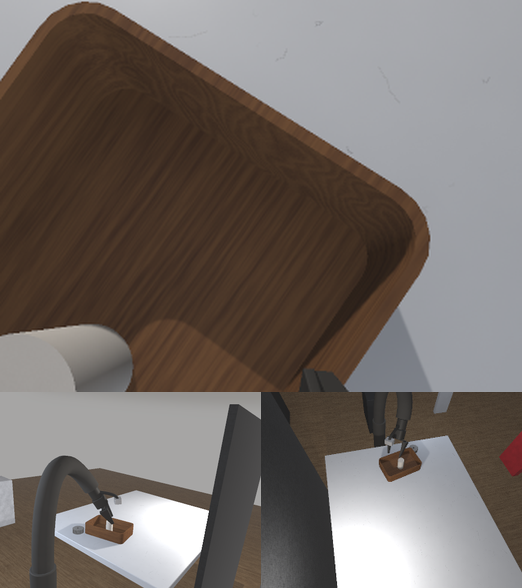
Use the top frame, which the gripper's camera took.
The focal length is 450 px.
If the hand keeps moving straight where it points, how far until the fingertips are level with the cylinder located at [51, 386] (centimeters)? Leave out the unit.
2.0
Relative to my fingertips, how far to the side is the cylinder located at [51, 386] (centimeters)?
3.0 to the left
